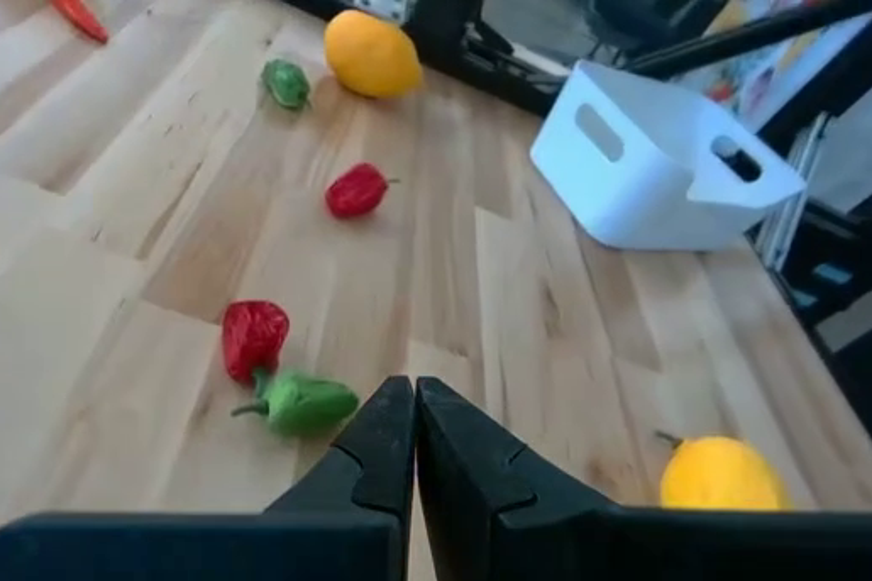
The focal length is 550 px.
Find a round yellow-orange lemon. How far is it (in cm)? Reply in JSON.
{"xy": [373, 61], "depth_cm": 40.3}
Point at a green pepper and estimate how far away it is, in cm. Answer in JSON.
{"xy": [305, 403], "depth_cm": 21.0}
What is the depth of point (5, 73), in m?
0.296
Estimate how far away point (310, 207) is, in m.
0.320
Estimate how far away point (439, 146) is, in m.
0.426
